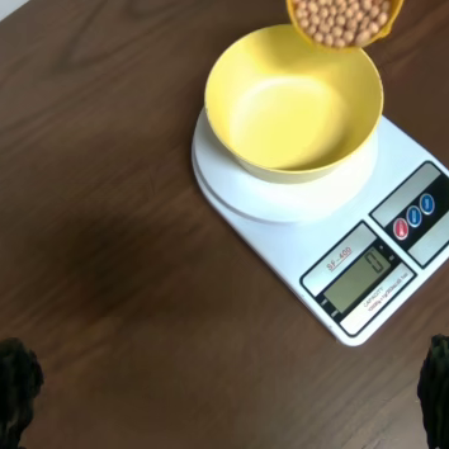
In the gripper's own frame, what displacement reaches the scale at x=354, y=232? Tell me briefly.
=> The gripper should go 4in right, 3in down and 8in forward.
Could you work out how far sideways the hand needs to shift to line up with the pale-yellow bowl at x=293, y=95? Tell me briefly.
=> Close to 2in right.
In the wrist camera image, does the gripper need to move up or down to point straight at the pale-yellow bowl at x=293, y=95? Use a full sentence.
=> Shift up, then it points at the pale-yellow bowl at x=293, y=95.
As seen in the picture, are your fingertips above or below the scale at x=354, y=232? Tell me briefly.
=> The fingertips appear below the scale at x=354, y=232 in the picture.
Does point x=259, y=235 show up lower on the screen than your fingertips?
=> No.
